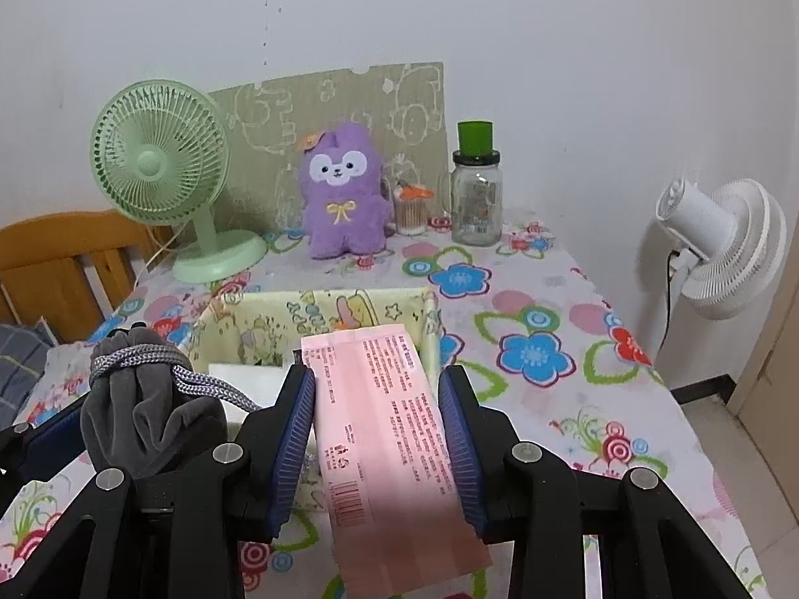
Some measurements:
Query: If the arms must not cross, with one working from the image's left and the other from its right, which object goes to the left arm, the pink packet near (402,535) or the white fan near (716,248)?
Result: The pink packet
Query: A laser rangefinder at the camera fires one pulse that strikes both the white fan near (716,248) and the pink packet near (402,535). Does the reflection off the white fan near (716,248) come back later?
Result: Yes
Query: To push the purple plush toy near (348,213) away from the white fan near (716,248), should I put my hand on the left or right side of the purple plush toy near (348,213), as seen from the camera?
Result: Right
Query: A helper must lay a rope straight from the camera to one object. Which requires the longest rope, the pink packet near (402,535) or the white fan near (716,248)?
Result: The white fan
